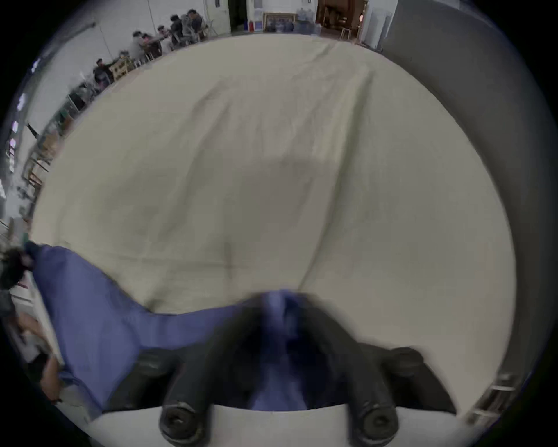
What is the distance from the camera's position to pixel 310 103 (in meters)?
0.18

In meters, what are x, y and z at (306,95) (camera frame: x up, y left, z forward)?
(0.184, -0.040, 0.189)

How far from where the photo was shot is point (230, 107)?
184mm

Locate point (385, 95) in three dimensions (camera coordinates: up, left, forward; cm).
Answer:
(25.2, -21.0, 21.3)

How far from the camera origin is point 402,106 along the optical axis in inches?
8.12

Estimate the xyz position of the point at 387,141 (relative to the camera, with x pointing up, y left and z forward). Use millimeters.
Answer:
(111, -148, 175)

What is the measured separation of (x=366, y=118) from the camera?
0.585 ft

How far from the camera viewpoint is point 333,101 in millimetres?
185

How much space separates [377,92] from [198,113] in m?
0.32

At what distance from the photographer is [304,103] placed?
0.605 ft

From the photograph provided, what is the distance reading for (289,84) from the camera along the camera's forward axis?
19.7cm

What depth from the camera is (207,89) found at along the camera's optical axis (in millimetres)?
196

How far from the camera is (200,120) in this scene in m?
0.18
